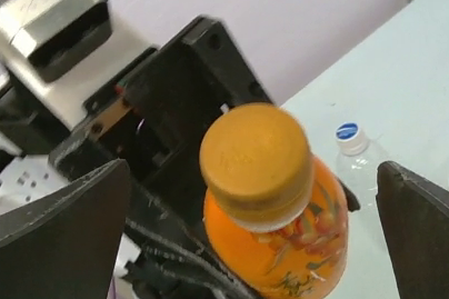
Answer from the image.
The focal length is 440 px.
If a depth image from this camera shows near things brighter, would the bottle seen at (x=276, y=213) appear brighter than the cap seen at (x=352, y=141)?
yes
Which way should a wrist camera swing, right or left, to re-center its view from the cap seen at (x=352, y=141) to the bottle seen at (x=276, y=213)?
left
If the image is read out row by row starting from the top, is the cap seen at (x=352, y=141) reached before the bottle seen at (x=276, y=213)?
yes
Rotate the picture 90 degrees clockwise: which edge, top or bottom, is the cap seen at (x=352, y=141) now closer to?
bottom
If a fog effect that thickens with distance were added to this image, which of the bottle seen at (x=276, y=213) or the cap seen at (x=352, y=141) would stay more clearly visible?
the bottle
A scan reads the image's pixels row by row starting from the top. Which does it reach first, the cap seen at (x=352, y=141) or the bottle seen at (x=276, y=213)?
the cap
